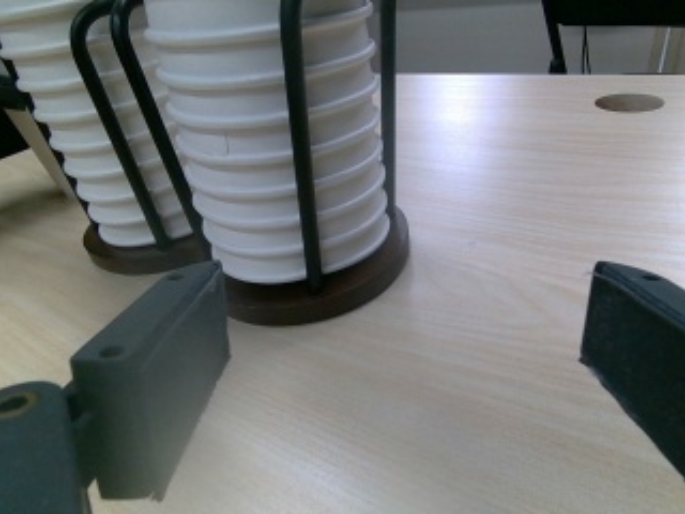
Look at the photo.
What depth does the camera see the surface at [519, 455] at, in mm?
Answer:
Its depth is about 138 mm.
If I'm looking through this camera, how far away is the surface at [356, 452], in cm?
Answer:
Close to 14.8 cm.
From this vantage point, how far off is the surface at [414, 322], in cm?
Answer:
Roughly 19.3 cm from the viewpoint.
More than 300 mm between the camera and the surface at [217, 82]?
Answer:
No.
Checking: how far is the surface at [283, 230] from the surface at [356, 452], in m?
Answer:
Straight line: 0.088 m.
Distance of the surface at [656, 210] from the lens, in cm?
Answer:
Somewhere near 23.1 cm.
